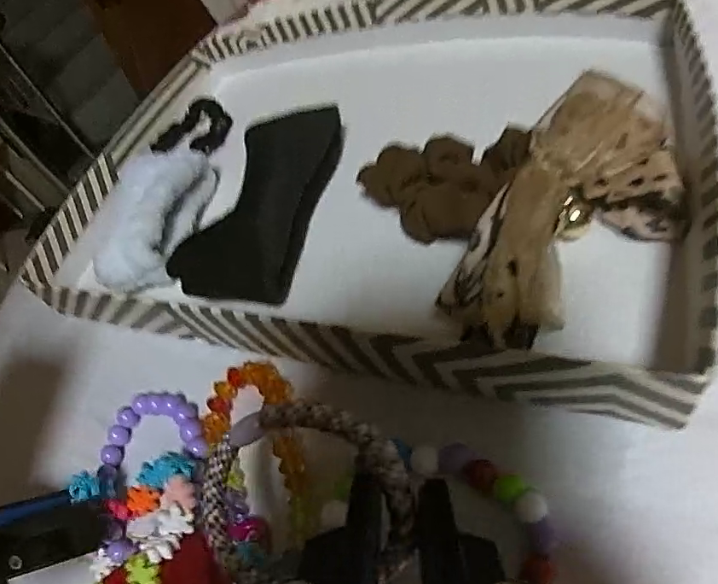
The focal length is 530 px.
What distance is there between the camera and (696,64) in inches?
6.78

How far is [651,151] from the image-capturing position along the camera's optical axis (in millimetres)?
165

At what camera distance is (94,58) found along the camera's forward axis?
7.454 feet

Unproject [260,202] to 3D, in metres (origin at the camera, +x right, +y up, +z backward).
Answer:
(-0.040, 0.037, -0.208)

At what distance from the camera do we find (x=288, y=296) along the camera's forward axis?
0.215m

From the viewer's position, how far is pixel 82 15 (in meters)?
2.408

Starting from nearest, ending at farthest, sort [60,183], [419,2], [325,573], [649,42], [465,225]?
[325,573]
[465,225]
[649,42]
[419,2]
[60,183]

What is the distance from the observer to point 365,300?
0.651ft

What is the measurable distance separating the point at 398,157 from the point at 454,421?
112 mm

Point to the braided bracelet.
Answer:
[361, 437]

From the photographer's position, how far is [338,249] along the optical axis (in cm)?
22.0

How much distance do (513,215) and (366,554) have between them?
0.107 m

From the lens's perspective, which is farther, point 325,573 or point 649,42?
point 649,42

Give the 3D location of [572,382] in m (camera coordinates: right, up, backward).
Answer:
(0.056, -0.023, -0.126)

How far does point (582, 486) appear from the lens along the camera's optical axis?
0.432 feet

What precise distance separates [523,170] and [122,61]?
44.66 inches

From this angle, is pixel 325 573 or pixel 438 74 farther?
pixel 438 74

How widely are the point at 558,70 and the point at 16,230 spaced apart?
3.074m
